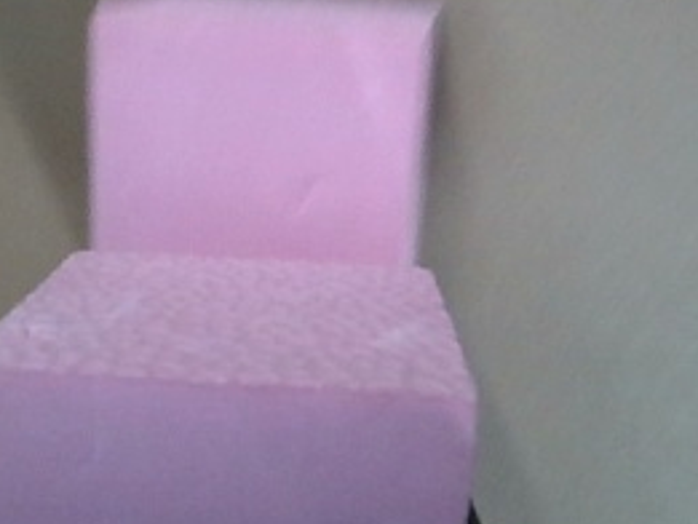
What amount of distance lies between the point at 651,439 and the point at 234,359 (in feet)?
0.537

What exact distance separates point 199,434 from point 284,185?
77mm

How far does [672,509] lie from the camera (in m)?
0.261

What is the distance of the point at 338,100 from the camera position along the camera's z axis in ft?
0.579

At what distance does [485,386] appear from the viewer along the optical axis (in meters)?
0.256

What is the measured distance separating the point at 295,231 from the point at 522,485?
0.111m

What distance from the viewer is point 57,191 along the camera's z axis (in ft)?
0.824

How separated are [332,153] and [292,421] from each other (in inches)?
3.02

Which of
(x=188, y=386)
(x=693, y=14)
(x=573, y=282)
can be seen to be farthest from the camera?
(x=573, y=282)

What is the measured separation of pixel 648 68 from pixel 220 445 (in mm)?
153

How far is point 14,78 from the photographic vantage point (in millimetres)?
243

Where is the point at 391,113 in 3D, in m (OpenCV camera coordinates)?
(0.007, -0.026, 0.177)

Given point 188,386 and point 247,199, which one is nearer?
point 188,386

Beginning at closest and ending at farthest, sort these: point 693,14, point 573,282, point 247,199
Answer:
point 247,199
point 693,14
point 573,282

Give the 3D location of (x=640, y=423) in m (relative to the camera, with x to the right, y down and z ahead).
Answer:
(0.069, 0.038, 0.255)

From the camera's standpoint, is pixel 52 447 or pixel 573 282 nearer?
pixel 52 447

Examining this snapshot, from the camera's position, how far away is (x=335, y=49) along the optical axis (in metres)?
0.174

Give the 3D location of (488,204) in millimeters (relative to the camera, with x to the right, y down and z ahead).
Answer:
(32, -14, 241)

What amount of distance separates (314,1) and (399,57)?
2.51 inches

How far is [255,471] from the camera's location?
11.3 centimetres

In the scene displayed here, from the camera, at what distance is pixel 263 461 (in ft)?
0.370

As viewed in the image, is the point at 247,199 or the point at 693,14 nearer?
the point at 247,199

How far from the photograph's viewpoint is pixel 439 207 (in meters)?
0.243
